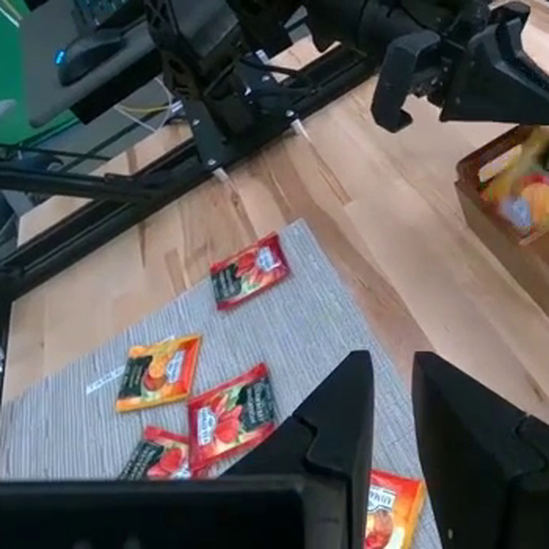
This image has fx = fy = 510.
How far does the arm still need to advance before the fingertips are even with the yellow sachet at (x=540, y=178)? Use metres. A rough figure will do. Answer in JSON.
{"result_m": 0.26}
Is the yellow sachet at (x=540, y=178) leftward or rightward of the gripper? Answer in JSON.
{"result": "right"}
